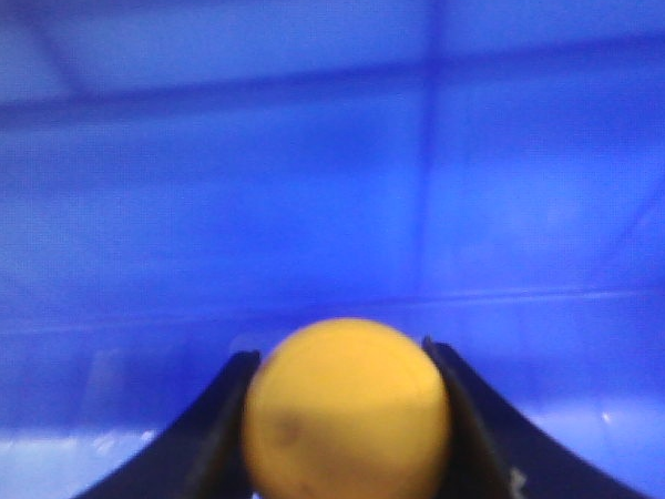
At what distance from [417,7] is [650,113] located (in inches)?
2.62

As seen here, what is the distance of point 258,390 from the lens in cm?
9.8

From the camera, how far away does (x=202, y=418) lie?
8.6 cm

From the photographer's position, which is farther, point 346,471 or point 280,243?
point 280,243

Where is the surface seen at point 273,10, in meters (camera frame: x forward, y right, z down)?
(0.101, -0.011, -0.044)

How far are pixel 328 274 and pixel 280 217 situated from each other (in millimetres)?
41

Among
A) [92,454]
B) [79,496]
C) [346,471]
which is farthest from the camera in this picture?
[92,454]

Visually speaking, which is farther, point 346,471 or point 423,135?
point 423,135

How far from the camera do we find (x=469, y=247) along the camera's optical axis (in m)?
0.182

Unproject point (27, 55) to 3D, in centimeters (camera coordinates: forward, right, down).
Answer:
(10.7, -6.0, -3.8)

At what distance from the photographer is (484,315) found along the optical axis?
0.711 ft

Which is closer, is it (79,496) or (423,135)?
(79,496)

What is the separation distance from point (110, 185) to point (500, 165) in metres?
0.103

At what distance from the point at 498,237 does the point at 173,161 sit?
0.104m

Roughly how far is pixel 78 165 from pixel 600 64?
123 millimetres

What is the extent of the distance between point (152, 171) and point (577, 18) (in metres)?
0.103

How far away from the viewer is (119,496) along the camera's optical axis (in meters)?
0.067

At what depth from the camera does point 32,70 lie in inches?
4.35

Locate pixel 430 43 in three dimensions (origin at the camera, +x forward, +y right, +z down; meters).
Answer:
(0.108, 0.020, -0.041)

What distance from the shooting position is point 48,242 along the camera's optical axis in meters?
0.169

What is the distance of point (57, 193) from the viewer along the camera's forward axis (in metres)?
0.147

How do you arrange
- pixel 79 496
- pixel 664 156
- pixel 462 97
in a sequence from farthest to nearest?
pixel 664 156 → pixel 462 97 → pixel 79 496

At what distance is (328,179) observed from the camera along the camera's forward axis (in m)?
0.146
